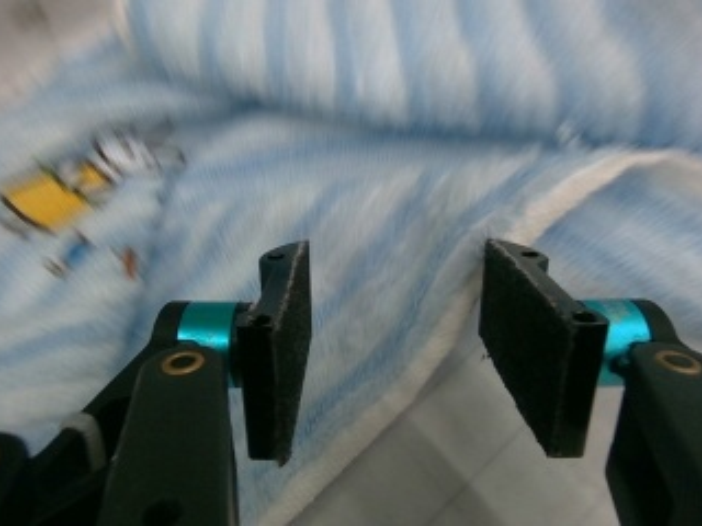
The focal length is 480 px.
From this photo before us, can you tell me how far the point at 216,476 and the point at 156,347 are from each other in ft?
0.096

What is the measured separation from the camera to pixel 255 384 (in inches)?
2.91

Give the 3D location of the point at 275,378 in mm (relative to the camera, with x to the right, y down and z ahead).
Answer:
(-12, 18, 73)

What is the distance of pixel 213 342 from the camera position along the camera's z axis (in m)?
0.076

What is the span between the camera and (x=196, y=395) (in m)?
0.064

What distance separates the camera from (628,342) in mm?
76

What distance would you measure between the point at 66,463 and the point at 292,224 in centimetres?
10.9

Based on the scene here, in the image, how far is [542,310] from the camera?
79 mm

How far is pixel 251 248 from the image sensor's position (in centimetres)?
15.7

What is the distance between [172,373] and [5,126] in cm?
17.8

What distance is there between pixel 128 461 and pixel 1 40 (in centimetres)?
24.5

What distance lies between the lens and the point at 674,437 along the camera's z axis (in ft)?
0.193

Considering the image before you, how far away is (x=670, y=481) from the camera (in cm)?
5.7

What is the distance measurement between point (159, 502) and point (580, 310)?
0.063 meters

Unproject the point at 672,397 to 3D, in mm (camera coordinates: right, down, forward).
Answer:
(43, 18, 63)

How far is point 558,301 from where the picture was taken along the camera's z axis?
0.077 m

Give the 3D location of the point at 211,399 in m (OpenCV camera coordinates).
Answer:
(-0.018, 0.018, 0.063)

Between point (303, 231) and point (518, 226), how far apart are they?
6.7cm

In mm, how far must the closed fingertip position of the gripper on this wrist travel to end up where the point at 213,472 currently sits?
66
